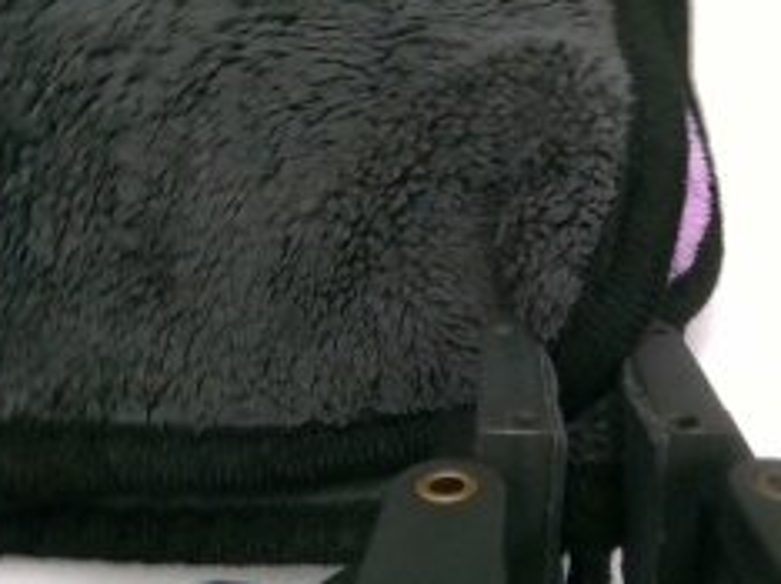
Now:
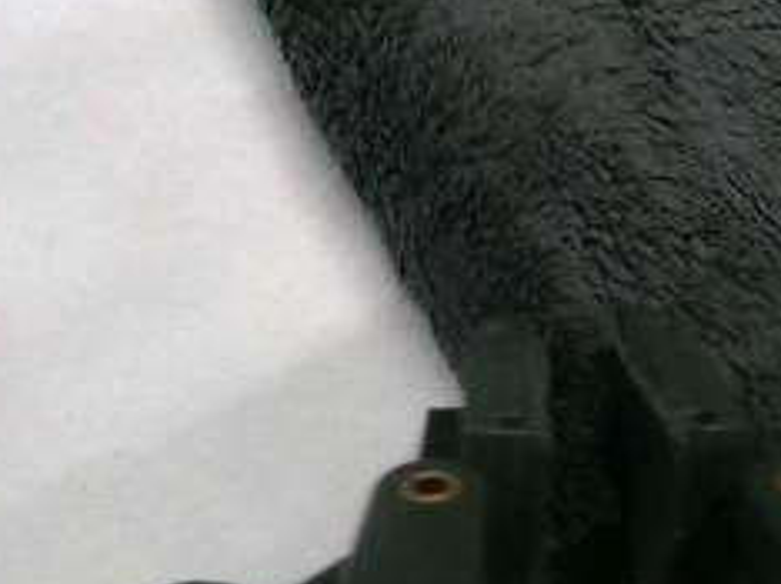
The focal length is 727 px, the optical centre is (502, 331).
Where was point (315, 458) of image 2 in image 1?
out of view
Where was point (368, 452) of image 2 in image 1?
out of view
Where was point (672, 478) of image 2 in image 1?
on the gripper
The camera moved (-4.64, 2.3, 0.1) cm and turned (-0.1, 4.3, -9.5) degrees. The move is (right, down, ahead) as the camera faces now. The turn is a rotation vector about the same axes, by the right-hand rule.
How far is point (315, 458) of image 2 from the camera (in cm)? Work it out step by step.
Match in image 1: out of view, so can't triangulate
Estimated depth ≈ 10.7 cm
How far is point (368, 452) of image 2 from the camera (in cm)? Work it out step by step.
Match in image 1: out of view, so can't triangulate
Estimated depth ≈ 11.0 cm
